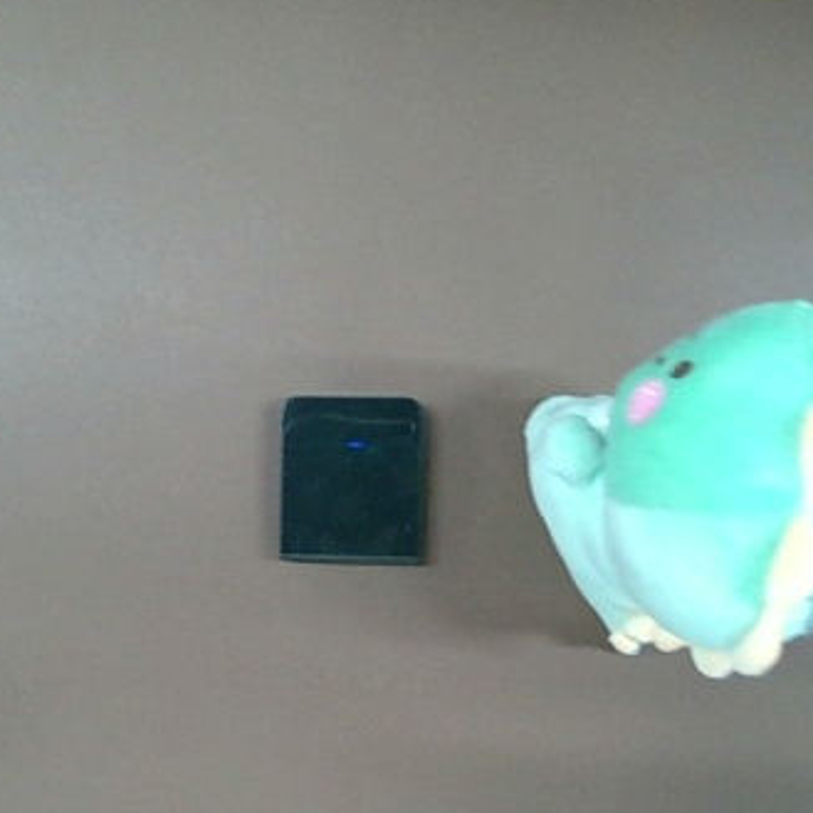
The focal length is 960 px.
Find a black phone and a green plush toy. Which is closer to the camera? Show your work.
Black phone: pixel (354, 450), depth ≈ 48.4 cm
Green plush toy: pixel (722, 500), depth ≈ 32.1 cm
Depths: 32.1 < 48.4
Closer: green plush toy
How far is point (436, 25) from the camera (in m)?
0.467
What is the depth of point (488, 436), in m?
0.491
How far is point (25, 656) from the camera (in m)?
0.514
